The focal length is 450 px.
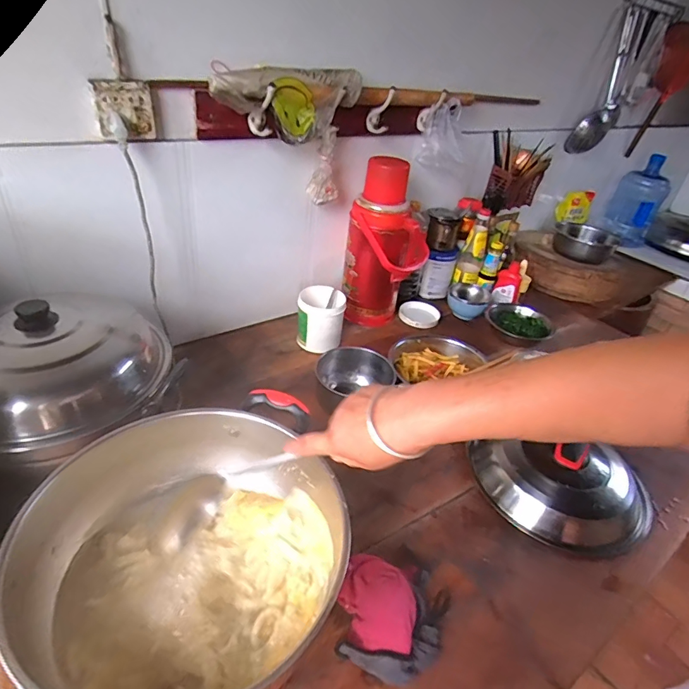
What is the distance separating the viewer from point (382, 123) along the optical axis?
1086 millimetres

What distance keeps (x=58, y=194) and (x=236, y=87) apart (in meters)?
0.357

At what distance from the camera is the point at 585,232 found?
5.292 ft

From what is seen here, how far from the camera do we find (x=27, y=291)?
79.7cm

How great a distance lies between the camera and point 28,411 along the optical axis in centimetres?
61.9

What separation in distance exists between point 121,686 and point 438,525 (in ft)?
1.591

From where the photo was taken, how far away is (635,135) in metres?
1.847

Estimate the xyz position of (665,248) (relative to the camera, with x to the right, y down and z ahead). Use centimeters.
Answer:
(142.3, -42.4, 200.5)

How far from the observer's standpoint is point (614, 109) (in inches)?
64.88

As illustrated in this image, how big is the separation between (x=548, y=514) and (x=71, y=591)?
0.697 metres

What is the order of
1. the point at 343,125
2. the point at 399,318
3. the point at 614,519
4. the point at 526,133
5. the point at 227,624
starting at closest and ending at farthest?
the point at 227,624
the point at 614,519
the point at 343,125
the point at 399,318
the point at 526,133

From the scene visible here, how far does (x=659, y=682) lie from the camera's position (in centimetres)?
128.2

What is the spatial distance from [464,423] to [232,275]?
844 millimetres

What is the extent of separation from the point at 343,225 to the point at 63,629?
96.8 cm

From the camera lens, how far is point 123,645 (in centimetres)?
46.6

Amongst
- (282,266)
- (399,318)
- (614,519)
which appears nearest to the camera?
(614,519)

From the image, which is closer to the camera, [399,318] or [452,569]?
[452,569]

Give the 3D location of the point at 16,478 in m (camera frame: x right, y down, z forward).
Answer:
(-0.533, 0.218, 0.736)

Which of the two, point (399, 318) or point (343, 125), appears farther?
point (399, 318)

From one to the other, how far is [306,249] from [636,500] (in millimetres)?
889

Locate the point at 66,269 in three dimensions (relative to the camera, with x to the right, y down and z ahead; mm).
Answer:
(-498, -134, 812)

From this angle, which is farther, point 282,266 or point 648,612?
point 648,612

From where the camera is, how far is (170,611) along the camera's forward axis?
1.601 ft
